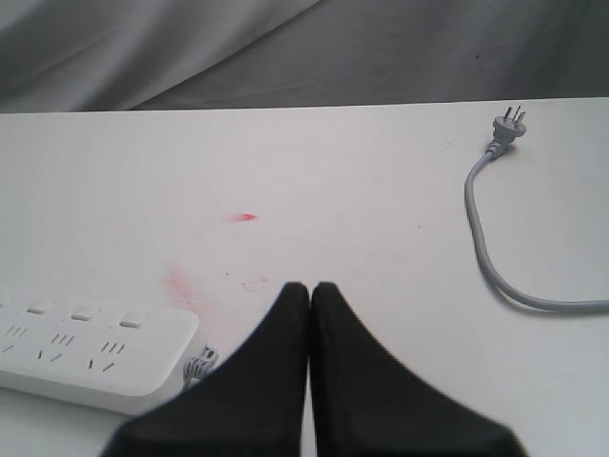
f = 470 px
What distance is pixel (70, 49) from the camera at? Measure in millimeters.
About 1308 mm.
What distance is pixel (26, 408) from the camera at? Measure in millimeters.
About 320 mm.
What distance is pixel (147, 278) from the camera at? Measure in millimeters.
About 420 mm.
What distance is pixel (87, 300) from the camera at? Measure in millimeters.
About 359 mm.
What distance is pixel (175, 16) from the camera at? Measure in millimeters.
About 1210 mm.
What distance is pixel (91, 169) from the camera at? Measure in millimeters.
About 620 mm.
